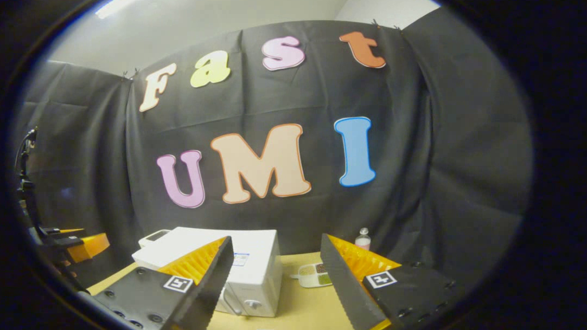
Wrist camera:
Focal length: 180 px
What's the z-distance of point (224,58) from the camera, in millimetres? 599 mm
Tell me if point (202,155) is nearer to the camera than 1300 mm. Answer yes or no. Yes
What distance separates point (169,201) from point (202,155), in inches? 12.9 in
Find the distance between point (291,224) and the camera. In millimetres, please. 661 mm
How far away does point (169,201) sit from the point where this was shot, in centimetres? 65.6 cm
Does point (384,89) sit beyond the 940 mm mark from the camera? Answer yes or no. No
